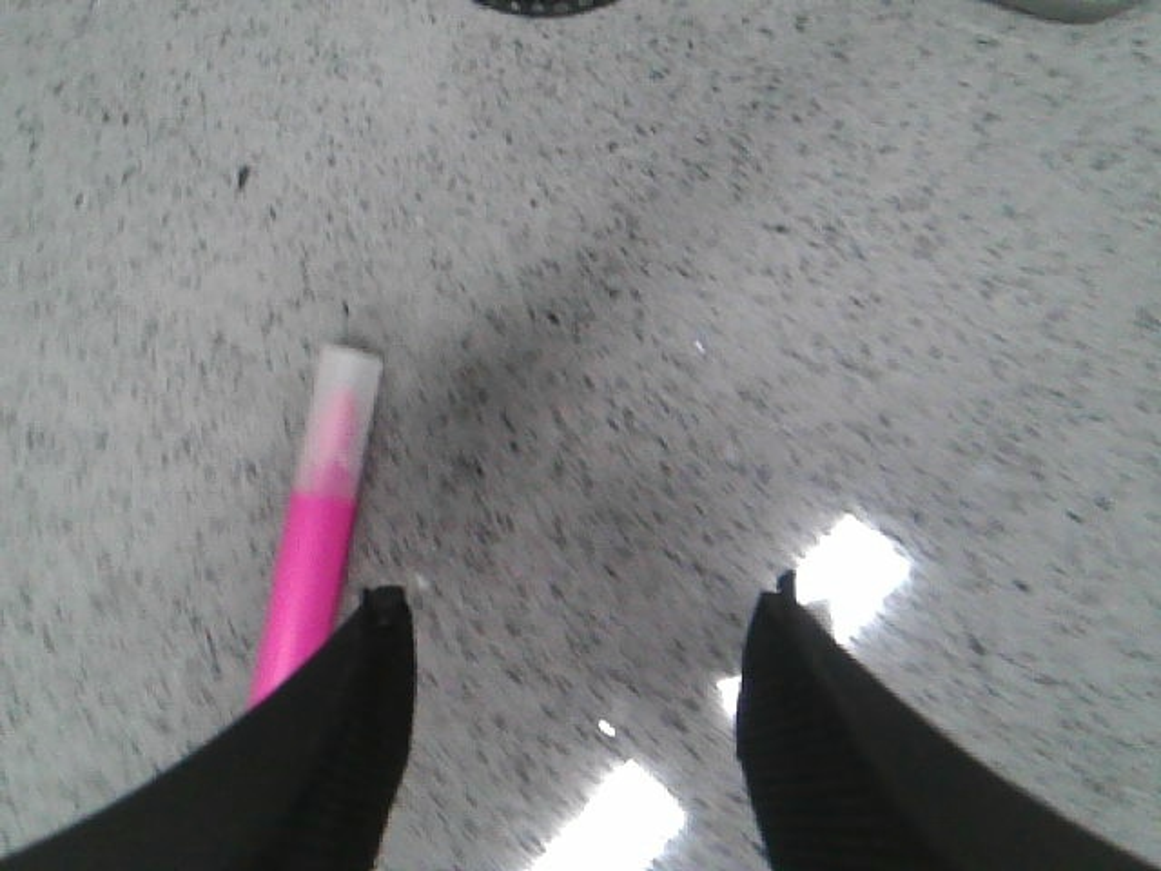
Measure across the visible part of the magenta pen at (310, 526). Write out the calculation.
Real size ≈ 1.6 cm
Edge pixels: (286, 522), (351, 535)
Size in pixels = √((351 - 286)² + (535 - 522)²) = 66 px
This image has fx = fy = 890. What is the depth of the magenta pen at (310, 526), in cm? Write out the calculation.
Distance from the camera = focal length · real size / size in pixels = 890 · 1.6 / 66 = 21.6 cm
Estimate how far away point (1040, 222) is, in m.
0.220
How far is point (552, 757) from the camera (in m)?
0.216
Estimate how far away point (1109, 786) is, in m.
0.206
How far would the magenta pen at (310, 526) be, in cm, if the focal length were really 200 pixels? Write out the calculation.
Distance from the camera = focal length · real size / size in pixels = 200 · 1.6 / 66 = 4.8 cm
